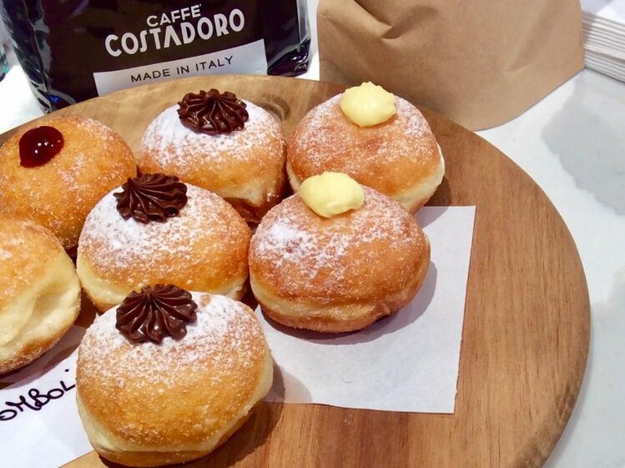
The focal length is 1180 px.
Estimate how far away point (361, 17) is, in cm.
69.0
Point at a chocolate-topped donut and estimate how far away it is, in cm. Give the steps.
Location: (162, 240)
Endpoints: (80, 245), (249, 237)
Size in the image = sqrt((249 - 80)^2 + (245 - 237)^2) = 169 px
Physical size: about 8.0 cm
Distance = focal length * physical size / size in the image = 1180 * 8.0 / 169 = 55.9 cm
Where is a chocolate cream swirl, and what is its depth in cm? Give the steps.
Location: (156, 314)
Endpoints: (116, 323), (196, 305)
Size in the image = sqrt((196 - 116)^2 + (323 - 305)^2) = 82 px
Physical size: about 3.5 cm
Distance = focal length * physical size / size in the image = 1180 * 3.5 / 82 = 50.4 cm
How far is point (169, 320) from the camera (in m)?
0.505
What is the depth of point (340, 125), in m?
0.609
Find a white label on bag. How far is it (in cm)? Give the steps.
Location: (189, 67)
Endpoints: (95, 83), (264, 56)
Size in the image = sqrt((264 - 95)^2 + (83 - 56)^2) = 171 px
Physical size: about 10.5 cm
Distance = focal length * physical size / size in the image = 1180 * 10.5 / 171 = 72.5 cm
